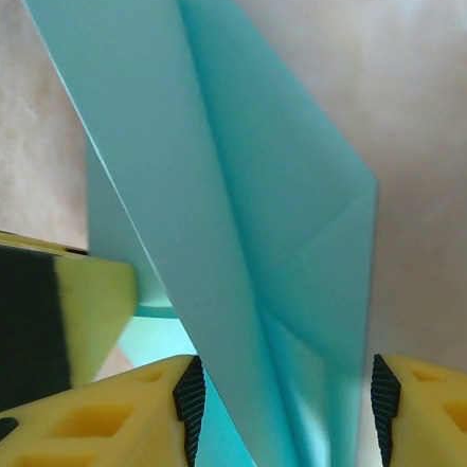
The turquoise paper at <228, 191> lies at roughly 13 cm from the camera.
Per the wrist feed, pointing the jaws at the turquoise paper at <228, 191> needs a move up.
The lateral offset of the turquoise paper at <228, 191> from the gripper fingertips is 2 cm left.
